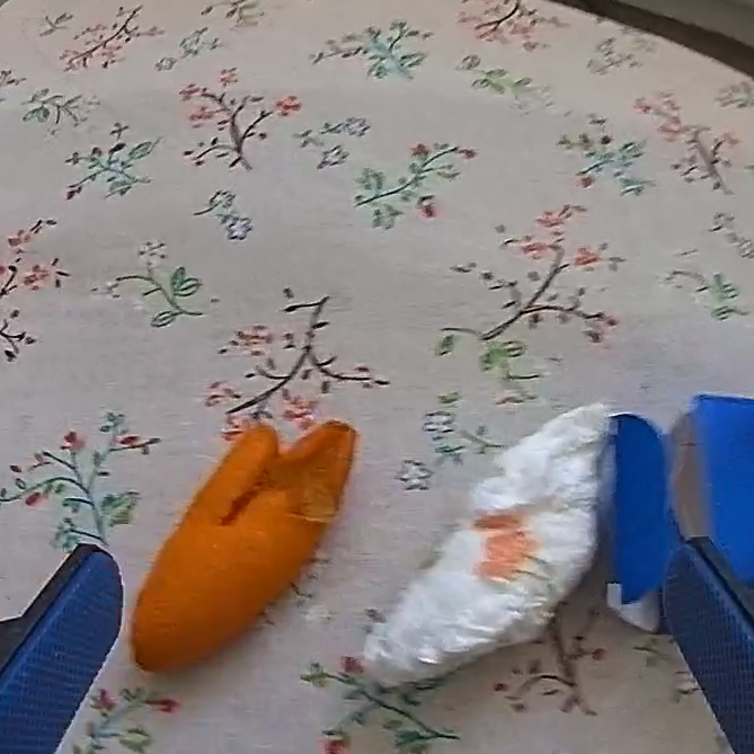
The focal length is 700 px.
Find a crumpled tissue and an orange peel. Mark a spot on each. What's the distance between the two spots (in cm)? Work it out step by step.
Crumpled tissue: at (498, 574), depth ≈ 16.2 cm
Orange peel: at (240, 551), depth ≈ 16.9 cm
Difference across the image ≈ 6.4 cm
Depth difference = 16.9 - 16.2 = 0.7 cm
Total distance = √(difference across the image² + depth difference²) = √(6.4² + 0.7²) = 6.4 cm
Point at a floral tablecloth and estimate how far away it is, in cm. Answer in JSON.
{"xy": [204, 157], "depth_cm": 25.3}
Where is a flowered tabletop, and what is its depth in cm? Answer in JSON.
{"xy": [292, 157], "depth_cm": 25.4}
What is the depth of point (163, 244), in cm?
23.5
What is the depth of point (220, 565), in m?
0.167
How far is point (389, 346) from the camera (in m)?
0.222
